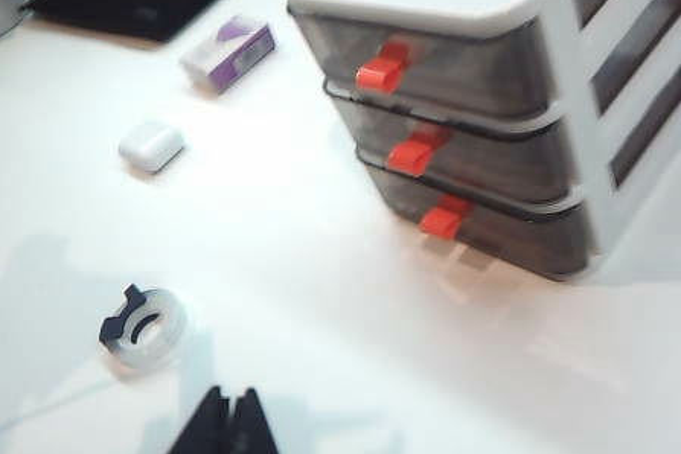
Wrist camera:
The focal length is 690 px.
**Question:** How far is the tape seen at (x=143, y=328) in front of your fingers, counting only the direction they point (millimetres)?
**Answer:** 241 mm ahead.

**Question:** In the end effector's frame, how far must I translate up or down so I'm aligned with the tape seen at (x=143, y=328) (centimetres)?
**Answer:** The gripper should go 23.6 cm down.

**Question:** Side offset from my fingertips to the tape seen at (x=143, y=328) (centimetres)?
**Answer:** It's 9.2 cm left.

